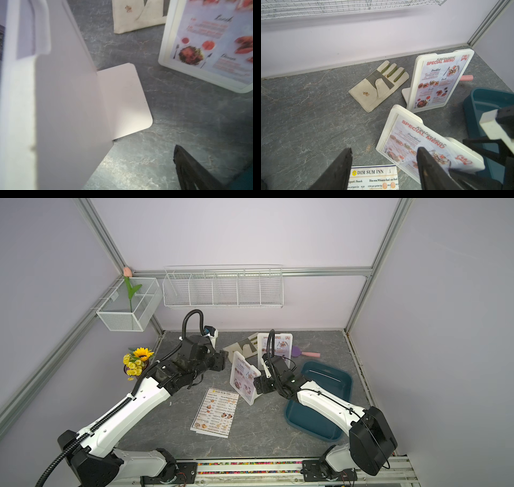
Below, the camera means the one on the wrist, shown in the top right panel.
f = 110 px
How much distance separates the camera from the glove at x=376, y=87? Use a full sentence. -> In this image, the depth of the glove at x=376, y=87 is roughly 46.2 centimeters.
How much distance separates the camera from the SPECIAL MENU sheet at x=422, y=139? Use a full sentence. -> In this image, the depth of the SPECIAL MENU sheet at x=422, y=139 is roughly 17.9 centimeters.
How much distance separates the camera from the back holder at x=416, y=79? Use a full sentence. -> In this image, the depth of the back holder at x=416, y=79 is roughly 31.3 centimeters.
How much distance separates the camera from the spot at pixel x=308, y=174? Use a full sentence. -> In this image, the depth of the spot at pixel x=308, y=174 is roughly 30.7 centimeters.
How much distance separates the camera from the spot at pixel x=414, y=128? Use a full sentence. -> In this image, the depth of the spot at pixel x=414, y=128 is roughly 17.7 centimeters.
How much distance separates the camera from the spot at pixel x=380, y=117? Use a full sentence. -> In this image, the depth of the spot at pixel x=380, y=117 is roughly 40.9 centimeters.
